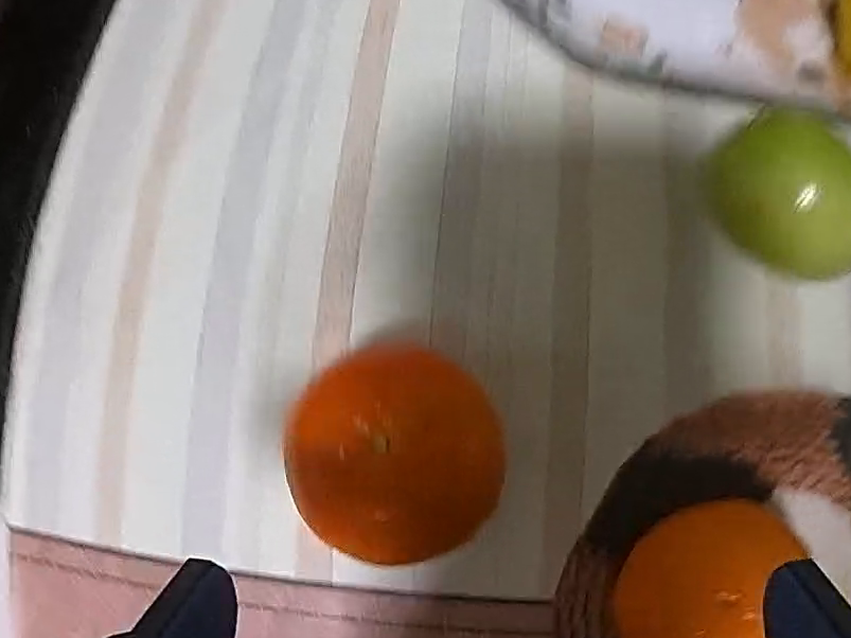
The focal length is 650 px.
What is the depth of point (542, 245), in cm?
22.7
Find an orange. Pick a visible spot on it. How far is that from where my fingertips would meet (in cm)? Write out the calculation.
Where the fingertips would meet: pixel (494, 543), depth ≈ 13.1 cm
Orange: pixel (394, 441), depth ≈ 16.7 cm
Ahead = object depth − fingertip depth = 16.7 − 13.1 = 3.6 cm
Right of the fingertips ≈ -2.6 cm
Down from the fingertips ≈ -1.7 cm
Total distance = √(ahead² + right² + down²) = √(3.6² + (-2.6)² + (-1.7)²) = 4.8 cm
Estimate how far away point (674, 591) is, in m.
0.168
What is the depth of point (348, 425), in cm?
16.9
